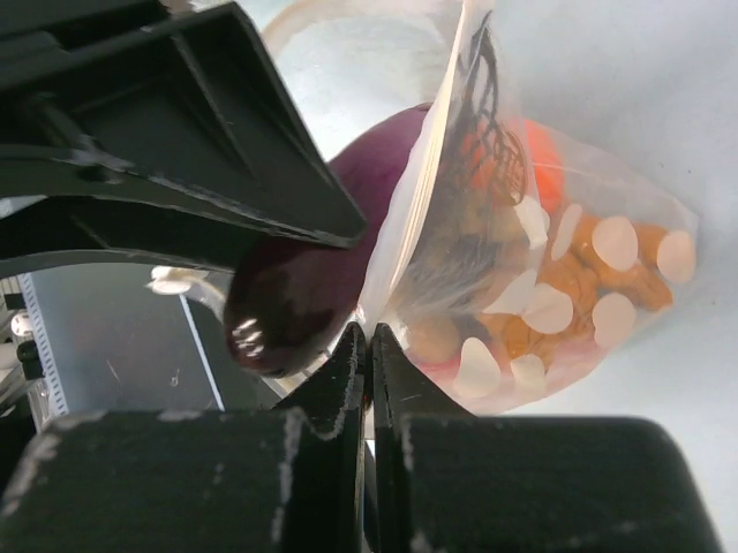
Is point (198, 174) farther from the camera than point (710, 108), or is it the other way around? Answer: Point (710, 108).
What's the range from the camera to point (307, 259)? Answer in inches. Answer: 6.3 inches.
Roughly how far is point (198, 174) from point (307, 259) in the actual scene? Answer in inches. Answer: 1.8 inches.
